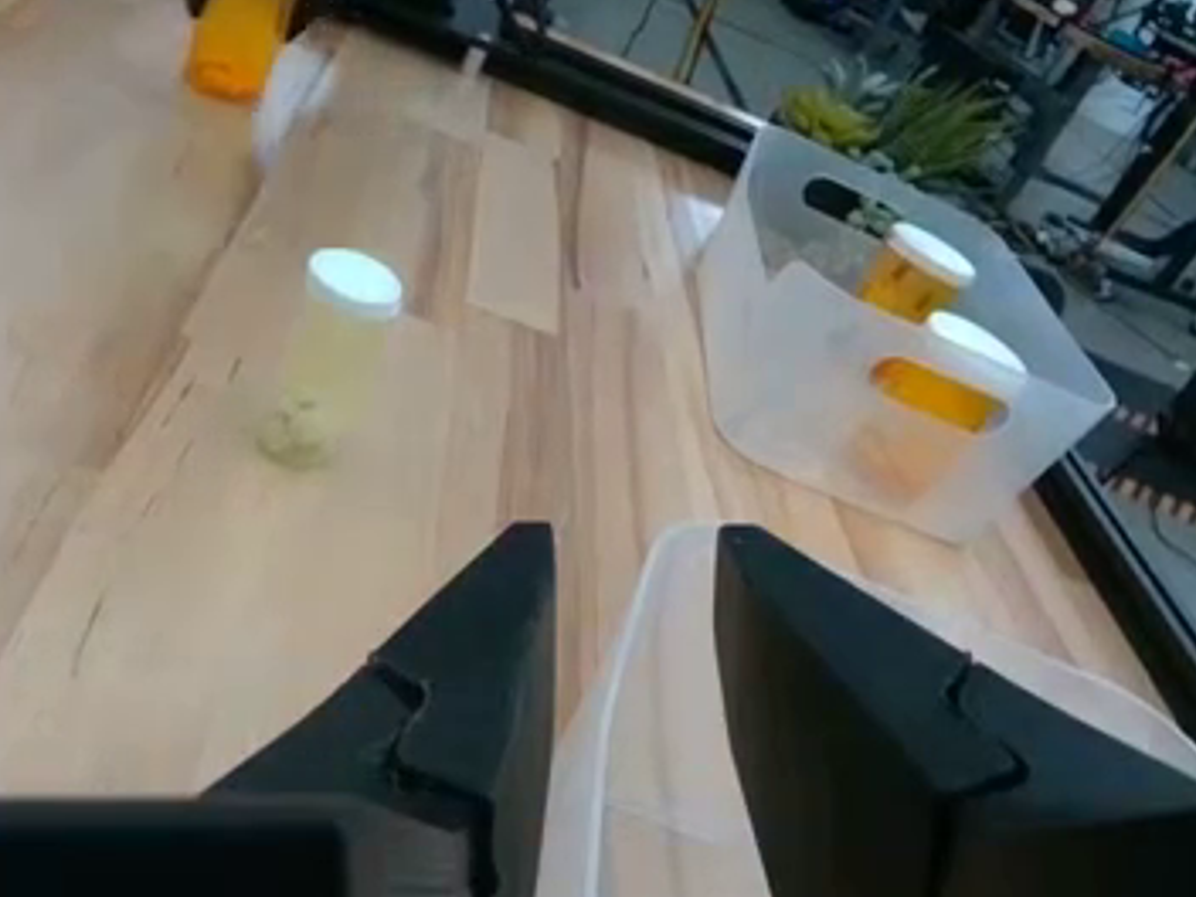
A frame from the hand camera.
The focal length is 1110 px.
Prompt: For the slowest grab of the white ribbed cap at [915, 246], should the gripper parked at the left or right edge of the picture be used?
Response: left

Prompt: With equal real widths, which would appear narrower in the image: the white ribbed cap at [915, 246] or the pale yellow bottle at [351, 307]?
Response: the white ribbed cap

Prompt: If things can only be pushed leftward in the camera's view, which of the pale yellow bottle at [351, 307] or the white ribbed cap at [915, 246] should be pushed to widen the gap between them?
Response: the pale yellow bottle

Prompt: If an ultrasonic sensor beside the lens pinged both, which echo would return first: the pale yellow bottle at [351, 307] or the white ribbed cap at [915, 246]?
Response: the pale yellow bottle

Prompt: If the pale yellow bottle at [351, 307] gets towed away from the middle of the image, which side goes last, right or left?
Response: right

